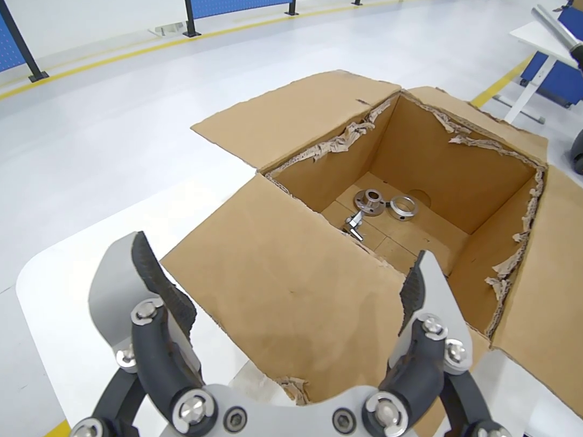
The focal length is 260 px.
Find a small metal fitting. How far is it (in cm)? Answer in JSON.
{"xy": [370, 202], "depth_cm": 44.4}
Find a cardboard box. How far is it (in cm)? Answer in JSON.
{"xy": [540, 267], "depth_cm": 20.8}
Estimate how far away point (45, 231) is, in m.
1.122
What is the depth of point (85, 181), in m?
1.311
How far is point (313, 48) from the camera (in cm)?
250.3
